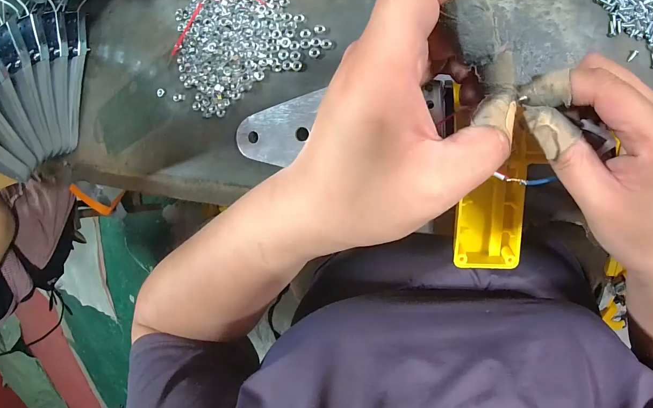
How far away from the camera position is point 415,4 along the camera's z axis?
0.286 feet

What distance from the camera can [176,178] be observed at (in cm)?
24.9

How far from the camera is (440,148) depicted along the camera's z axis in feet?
0.374

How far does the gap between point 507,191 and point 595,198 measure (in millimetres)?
83

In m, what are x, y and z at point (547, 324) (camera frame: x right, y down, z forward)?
(0.130, 0.077, 0.158)

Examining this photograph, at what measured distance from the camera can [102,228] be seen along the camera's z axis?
133.0cm

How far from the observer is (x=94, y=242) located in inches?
53.31

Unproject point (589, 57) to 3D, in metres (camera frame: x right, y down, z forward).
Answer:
(0.114, -0.065, 0.101)

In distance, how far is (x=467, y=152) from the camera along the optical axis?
112 millimetres

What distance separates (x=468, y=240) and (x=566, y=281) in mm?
126

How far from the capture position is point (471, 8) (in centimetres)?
8.9

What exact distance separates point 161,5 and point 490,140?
10.66 inches

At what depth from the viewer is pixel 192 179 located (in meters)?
0.246

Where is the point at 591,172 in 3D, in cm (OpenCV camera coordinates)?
(11.1, -1.2, 10.7)

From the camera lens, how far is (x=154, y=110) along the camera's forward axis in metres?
0.237
